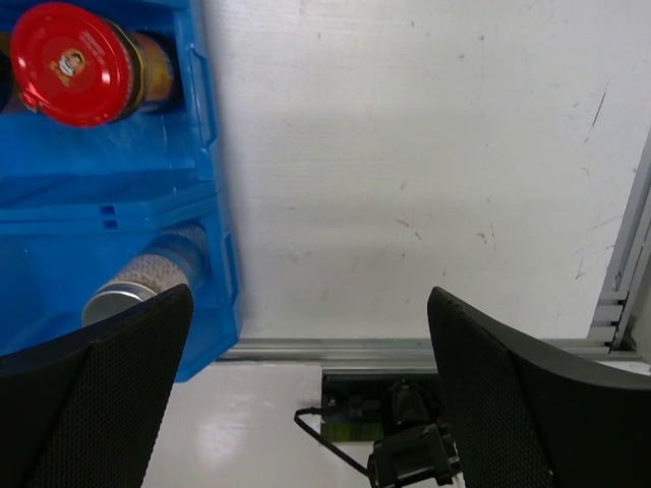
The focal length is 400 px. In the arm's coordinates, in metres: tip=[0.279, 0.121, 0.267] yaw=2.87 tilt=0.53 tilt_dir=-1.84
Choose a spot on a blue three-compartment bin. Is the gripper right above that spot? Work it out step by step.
Blue three-compartment bin: at (89, 193)
Spot straight below the gripper: (320, 173)
Offset right in the image ≈ -0.184 m
Offset up in the image ≈ -0.003 m
Image right, in the arm's axes = (cos(yaw), sin(yaw)) = (cos(2.87), sin(2.87)) = (-0.963, 0.268)
Image up, in the arm's axes = (-sin(yaw), cos(yaw)) = (-0.268, -0.963)
Move = offset right × image right + offset up × image up = -0.184 × (-0.963, 0.268) + (-0.003) × (-0.268, -0.963) = (0.178, -0.046) m
New position = tip + move = (0.279, 0.121) + (0.178, -0.046) = (0.457, 0.075) m
Length of the move = √(0.178² + (-0.046)²) = 0.184 m
Lined up (within 0.02 m)? 0.184 ≥ 0.02, so no
